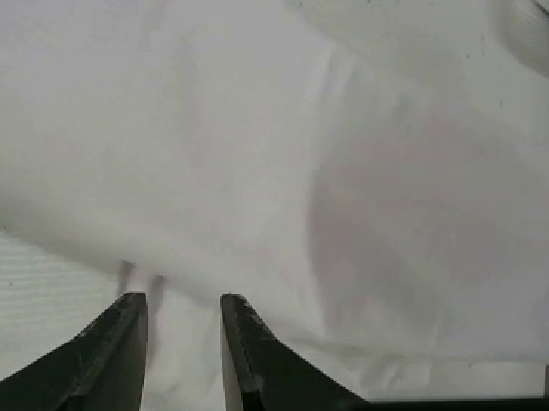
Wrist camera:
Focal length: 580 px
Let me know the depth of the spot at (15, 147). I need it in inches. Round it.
Around 7 in.
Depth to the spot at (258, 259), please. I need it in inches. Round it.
11 in, roughly.
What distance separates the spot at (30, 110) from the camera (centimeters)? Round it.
Maybe 19 cm.
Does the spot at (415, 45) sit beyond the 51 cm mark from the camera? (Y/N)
N.
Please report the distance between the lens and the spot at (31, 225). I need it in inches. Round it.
I'd say 7 in.
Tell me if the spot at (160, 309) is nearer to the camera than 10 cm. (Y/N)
N.
